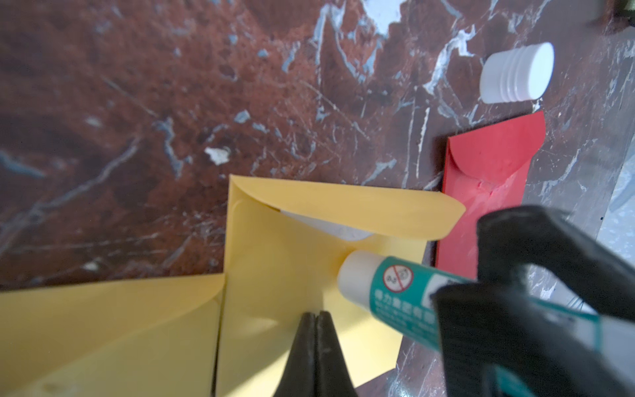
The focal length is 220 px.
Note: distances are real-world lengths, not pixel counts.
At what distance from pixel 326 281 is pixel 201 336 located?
0.158 feet

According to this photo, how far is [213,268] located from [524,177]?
0.220 meters

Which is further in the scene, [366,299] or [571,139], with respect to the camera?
[571,139]

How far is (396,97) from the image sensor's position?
0.094m

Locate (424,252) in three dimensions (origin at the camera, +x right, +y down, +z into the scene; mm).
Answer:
(62, 30, 127)

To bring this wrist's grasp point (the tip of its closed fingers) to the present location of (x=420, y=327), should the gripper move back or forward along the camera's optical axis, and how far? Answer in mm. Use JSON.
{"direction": "back", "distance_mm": 30}

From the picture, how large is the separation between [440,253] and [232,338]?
0.122 m

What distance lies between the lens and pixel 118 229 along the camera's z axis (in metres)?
0.058

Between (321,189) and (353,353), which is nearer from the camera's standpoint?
(321,189)

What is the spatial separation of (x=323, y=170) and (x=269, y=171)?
0.84 inches

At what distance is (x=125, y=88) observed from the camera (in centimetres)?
5.3

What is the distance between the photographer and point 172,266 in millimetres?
66

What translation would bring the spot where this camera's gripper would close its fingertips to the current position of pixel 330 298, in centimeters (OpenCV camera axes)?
(0.6, -0.9, 0.2)

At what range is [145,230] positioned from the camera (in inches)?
2.40

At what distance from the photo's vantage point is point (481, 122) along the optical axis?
5.21 inches

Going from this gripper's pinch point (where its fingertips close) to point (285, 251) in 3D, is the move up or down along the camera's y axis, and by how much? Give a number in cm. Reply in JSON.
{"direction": "up", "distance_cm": 3.2}

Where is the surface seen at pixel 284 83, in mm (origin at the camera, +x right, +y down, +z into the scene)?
(-10, -34, 70)

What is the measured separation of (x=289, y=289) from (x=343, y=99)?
0.070 metres

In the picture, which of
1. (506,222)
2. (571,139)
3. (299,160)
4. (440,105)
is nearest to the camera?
(506,222)

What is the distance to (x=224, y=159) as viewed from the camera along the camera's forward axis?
0.067 metres

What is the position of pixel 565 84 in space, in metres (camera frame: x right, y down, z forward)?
(0.201, -0.085, 0.179)

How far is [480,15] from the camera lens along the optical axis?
0.357 ft

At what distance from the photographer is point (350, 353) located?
11.3 centimetres

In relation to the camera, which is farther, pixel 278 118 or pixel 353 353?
pixel 353 353

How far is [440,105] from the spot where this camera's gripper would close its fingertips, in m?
0.112

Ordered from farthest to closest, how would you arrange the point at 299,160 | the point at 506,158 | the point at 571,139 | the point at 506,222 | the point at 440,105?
the point at 571,139 → the point at 506,158 → the point at 440,105 → the point at 299,160 → the point at 506,222

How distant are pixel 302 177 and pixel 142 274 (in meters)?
0.055
